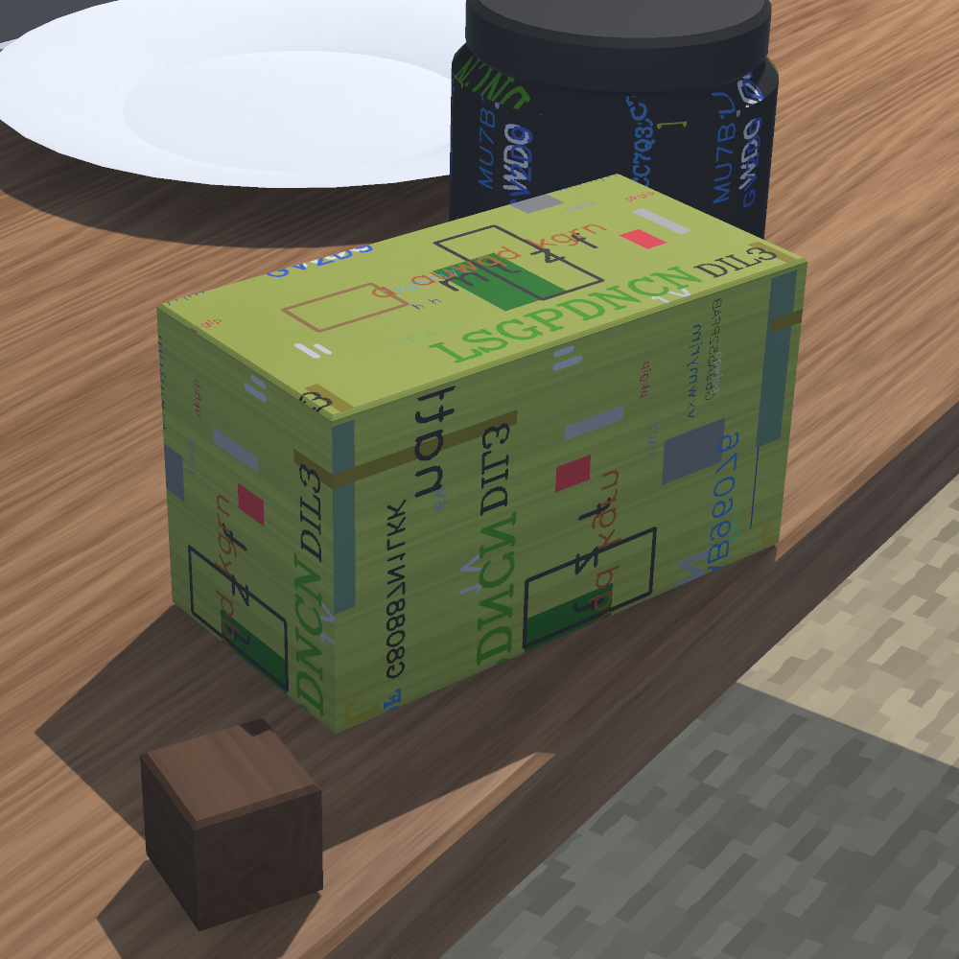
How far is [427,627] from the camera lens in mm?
458

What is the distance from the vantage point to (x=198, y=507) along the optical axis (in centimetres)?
47.2

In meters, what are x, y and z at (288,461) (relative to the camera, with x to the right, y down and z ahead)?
(-0.038, -0.003, 0.435)

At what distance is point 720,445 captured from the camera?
1.625 ft

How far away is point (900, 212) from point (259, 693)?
32.9 centimetres

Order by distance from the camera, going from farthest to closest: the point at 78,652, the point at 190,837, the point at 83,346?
the point at 83,346
the point at 78,652
the point at 190,837

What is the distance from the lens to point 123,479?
54.5cm

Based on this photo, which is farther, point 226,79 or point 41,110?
point 226,79

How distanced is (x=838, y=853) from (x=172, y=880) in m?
1.307

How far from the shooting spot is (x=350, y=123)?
75.6 cm

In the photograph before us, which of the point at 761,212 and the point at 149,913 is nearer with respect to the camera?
the point at 149,913

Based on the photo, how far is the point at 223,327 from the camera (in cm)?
45.0

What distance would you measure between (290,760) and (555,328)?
0.355 ft

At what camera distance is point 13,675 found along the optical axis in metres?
0.470

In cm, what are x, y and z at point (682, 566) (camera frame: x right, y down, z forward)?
(4.6, 2.0, 50.4)

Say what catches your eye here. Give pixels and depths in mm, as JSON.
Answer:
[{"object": "cube", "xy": [232, 823], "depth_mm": 392}, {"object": "plate", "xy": [243, 89], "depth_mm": 783}]

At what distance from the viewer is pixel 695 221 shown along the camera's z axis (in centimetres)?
50.5

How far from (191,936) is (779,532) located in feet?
0.615
